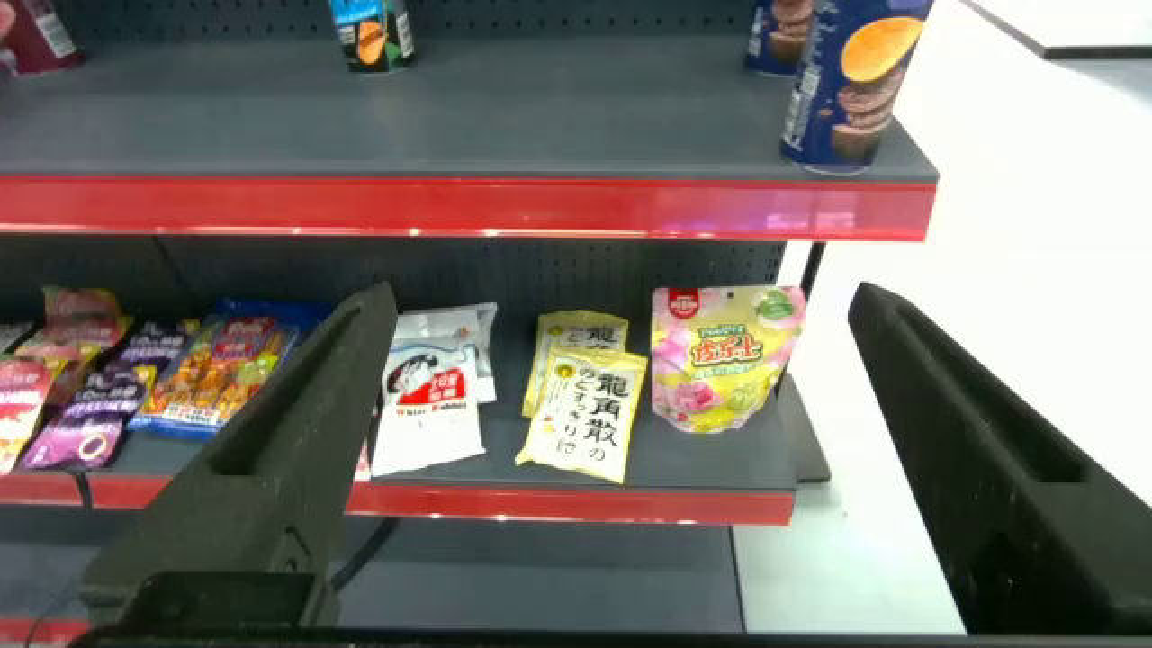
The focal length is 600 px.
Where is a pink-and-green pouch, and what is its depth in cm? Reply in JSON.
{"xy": [726, 357], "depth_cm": 68.9}
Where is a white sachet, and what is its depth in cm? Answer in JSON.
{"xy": [432, 387], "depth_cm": 75.2}
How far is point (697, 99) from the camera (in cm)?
49.7
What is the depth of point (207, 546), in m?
0.069
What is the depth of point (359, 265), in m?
0.865
